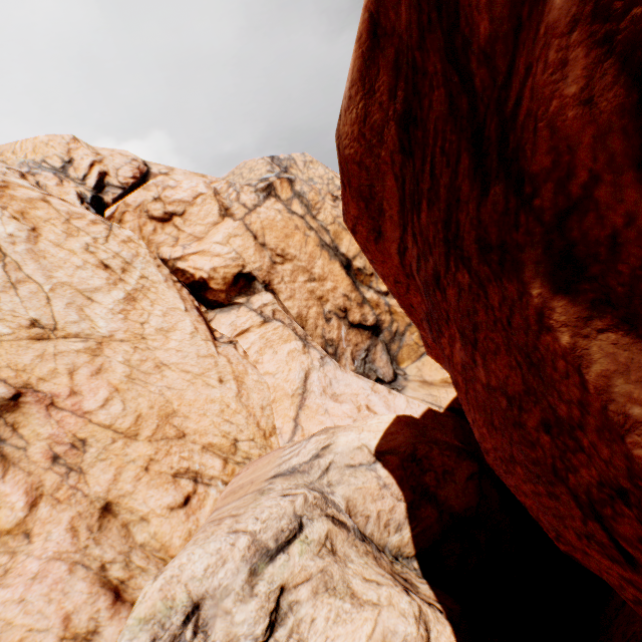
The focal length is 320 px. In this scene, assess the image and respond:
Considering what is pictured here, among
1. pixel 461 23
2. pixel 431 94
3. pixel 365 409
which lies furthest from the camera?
pixel 365 409

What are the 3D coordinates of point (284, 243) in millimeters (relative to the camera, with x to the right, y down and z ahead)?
(-2476, -5256, 21703)

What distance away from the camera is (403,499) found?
871 cm

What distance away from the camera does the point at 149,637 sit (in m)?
5.40

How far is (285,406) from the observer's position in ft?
48.9

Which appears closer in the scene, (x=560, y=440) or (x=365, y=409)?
(x=560, y=440)

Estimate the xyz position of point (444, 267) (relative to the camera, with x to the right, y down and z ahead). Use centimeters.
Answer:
(110, -47, 284)

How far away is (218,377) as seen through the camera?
14.2 m

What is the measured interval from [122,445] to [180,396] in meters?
2.82

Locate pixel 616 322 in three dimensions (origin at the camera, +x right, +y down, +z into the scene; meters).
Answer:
(1.29, 0.01, 1.40)

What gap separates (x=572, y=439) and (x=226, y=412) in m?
13.0

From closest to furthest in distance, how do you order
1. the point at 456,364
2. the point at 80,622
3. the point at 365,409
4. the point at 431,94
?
the point at 431,94, the point at 456,364, the point at 80,622, the point at 365,409

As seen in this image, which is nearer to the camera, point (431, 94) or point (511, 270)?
point (511, 270)

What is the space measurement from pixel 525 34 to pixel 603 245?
1.01 m

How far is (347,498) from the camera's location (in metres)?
8.36

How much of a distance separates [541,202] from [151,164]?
30.8 m

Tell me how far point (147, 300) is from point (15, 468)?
8655 millimetres

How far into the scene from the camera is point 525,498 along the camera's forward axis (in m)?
3.66

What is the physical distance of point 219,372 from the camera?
14.4 m

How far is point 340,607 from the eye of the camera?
6.38m

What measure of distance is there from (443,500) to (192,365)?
35.7 ft

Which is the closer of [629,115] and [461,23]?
[629,115]

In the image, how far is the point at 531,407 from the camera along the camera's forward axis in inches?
88.4
